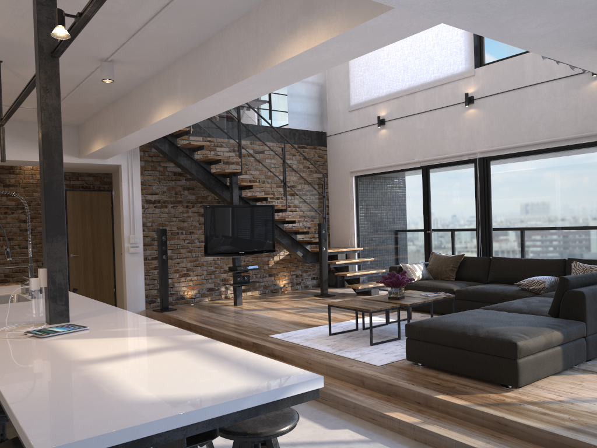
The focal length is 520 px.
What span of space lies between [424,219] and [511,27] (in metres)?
5.94

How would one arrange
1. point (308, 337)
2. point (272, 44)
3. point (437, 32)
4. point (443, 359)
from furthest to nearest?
point (437, 32) → point (308, 337) → point (443, 359) → point (272, 44)

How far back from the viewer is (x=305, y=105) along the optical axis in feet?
31.3

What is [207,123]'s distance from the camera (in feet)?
24.1

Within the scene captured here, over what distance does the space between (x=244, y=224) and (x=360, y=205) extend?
2.55 meters

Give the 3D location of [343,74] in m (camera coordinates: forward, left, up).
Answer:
(9.49, -0.82, 2.88)

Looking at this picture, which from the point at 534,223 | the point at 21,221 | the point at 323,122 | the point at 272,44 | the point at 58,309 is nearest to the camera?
the point at 58,309

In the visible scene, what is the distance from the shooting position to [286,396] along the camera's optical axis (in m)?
1.54

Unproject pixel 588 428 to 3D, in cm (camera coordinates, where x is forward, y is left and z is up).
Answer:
(287, -161, -109)

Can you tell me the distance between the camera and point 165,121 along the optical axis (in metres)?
4.96

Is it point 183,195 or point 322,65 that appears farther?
point 183,195

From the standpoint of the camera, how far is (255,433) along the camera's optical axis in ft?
6.26

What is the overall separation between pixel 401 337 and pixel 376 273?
358cm

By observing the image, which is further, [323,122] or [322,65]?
[323,122]

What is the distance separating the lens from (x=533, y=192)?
6766 mm

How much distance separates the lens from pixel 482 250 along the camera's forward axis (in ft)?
24.1

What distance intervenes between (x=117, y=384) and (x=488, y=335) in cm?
284

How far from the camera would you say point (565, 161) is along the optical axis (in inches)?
253

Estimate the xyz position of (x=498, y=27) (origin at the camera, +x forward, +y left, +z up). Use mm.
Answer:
(2356, -910, 930)

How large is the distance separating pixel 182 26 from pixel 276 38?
0.89m

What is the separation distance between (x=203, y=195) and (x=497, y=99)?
181 inches

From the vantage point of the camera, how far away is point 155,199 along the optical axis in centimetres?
787

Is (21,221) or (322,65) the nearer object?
(322,65)
